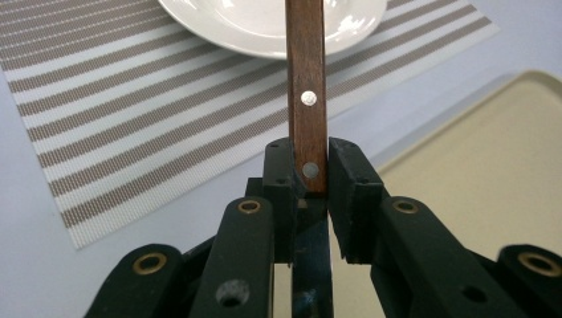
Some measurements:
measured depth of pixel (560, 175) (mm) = 244
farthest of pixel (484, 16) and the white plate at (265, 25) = pixel (484, 16)
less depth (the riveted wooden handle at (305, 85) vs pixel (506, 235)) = riveted wooden handle at (305, 85)
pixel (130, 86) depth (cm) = 22.2
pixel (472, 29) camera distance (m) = 0.320
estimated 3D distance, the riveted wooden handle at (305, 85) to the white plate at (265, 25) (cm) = 18.3
